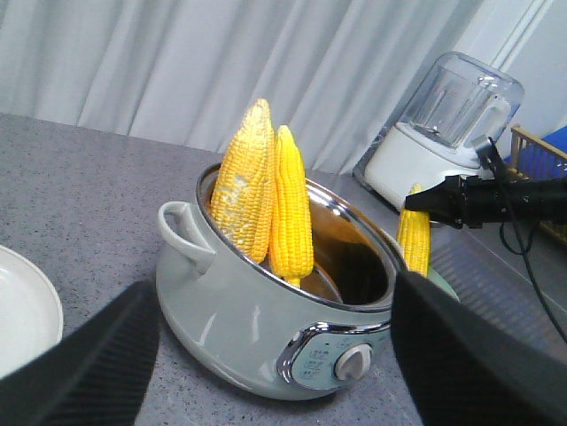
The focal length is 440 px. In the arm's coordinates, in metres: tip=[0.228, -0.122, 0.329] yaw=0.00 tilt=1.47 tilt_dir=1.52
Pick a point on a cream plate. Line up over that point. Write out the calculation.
Cream plate: at (30, 303)
Where the gripper would land: below the picture
Offset right in the picture: about -0.105 m
Offset up in the picture: about 0.197 m
Picture right, in the arm's axes = (cos(yaw), sin(yaw)) = (cos(0.00), sin(0.00)) = (1.000, 0.000)
Picture up, in the arm's axes = (-sin(yaw), cos(yaw)) = (0.000, 1.000)
Move = offset right * picture right + offset up * picture up = -0.105 * (1.000, 0.000) + 0.197 * (0.000, 1.000) = (-0.105, 0.197) m
Target = tip + move = (0.228, -0.122) + (-0.105, 0.197) = (0.123, 0.075) m
Distance to move = sqrt((-0.105)^2 + 0.197^2) = 0.223 m
Lined up before moving (within 0.02 m)? 0.223 >= 0.02, so no
